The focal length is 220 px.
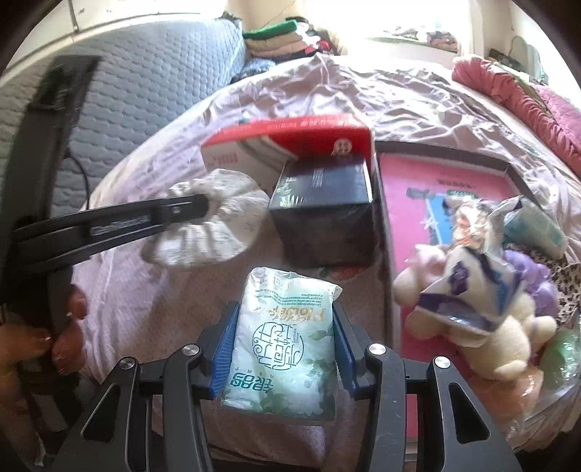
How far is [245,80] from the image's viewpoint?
91.3 centimetres

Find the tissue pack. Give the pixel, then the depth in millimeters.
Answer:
[283, 341], 98 millimeters

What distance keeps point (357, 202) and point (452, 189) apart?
0.166 m

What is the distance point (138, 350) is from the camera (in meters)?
0.156

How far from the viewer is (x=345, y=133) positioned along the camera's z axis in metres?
0.176

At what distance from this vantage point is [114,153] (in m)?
0.474

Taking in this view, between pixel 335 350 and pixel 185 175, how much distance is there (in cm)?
33.9

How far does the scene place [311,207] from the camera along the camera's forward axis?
0.485 feet

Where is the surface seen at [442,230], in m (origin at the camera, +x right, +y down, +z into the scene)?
(0.147, -0.017, 0.174)

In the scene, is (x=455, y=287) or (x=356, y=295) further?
(x=356, y=295)

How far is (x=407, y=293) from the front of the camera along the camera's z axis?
0.122 meters

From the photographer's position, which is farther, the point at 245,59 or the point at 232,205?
the point at 245,59

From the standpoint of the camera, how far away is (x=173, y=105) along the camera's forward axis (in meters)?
0.674

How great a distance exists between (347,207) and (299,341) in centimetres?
8.9

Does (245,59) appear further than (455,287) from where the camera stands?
Yes

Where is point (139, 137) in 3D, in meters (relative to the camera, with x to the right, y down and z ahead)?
(-0.484, -0.368, 0.555)

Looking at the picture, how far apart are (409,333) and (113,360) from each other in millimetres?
259

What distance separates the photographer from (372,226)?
0.493 feet
